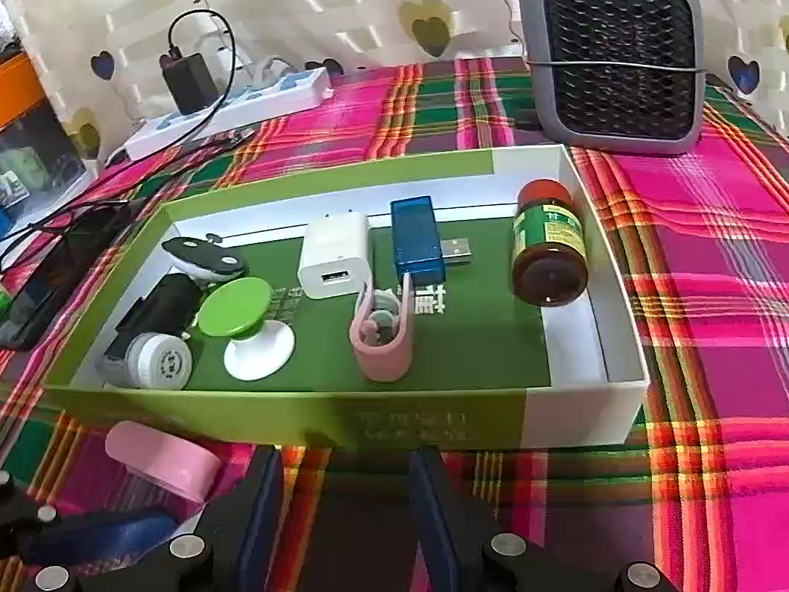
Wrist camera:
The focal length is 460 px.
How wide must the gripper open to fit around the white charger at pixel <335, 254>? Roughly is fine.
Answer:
3cm
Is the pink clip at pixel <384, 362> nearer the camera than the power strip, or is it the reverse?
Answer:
the pink clip
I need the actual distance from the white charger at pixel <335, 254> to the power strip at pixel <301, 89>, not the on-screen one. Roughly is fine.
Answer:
30cm
